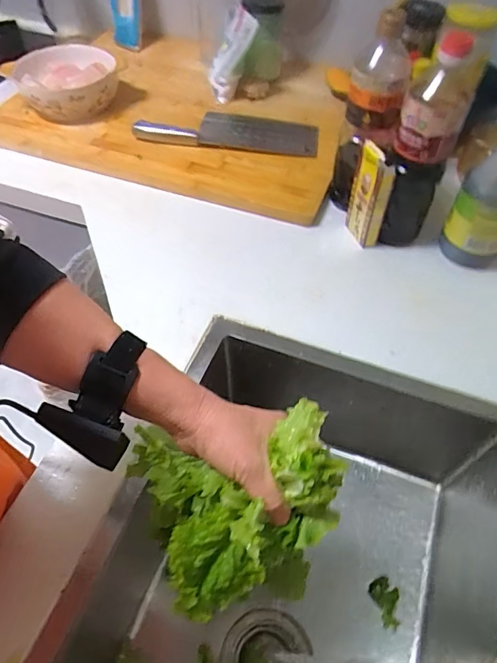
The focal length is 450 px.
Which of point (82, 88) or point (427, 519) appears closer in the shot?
point (427, 519)

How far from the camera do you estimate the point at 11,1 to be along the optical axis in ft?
3.395

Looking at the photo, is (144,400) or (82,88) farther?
(82,88)

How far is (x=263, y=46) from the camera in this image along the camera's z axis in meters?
0.901

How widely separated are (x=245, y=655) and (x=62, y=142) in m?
0.861

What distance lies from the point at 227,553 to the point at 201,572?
0.077ft

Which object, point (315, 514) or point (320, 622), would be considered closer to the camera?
point (315, 514)

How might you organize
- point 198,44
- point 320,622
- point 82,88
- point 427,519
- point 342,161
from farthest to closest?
point 198,44
point 82,88
point 342,161
point 427,519
point 320,622

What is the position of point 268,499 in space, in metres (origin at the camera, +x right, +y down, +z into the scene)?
(0.015, 0.125, 0.332)

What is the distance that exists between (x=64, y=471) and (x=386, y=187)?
0.525 meters

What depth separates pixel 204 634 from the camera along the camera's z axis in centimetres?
56.0

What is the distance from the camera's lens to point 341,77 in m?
0.886

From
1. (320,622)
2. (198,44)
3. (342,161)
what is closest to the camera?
(320,622)

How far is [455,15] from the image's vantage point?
28.47 inches

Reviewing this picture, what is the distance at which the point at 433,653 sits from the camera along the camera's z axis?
20.68 inches

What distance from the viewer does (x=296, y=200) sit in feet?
2.360

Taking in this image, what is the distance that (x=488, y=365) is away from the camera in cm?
68.5

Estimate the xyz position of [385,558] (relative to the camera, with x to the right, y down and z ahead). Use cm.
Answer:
(18.4, 30.3, 60.0)

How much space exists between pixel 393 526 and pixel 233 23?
0.961 m

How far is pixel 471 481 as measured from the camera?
57.3 cm

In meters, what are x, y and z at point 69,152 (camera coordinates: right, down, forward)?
(-0.317, -0.317, 0.798)

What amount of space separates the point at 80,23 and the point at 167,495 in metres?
1.157

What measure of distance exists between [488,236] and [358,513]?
423 mm
